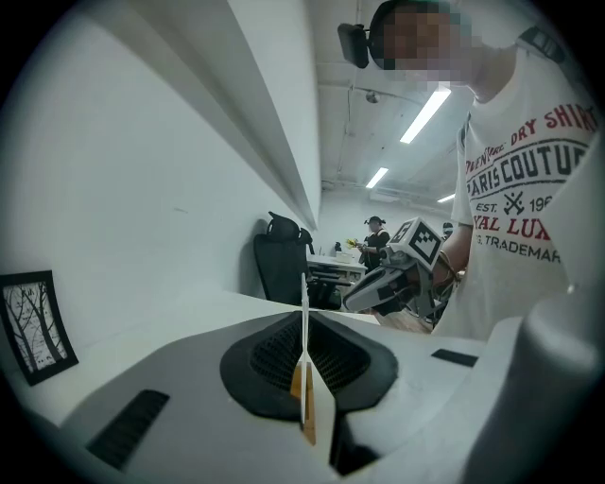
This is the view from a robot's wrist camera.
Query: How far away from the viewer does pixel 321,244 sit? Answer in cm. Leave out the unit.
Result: 449.6
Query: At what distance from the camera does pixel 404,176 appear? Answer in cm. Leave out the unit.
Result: 344.5
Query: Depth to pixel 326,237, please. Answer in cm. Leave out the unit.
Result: 450.7
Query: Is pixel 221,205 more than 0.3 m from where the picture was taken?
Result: yes
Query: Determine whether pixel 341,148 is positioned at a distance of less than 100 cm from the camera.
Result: no
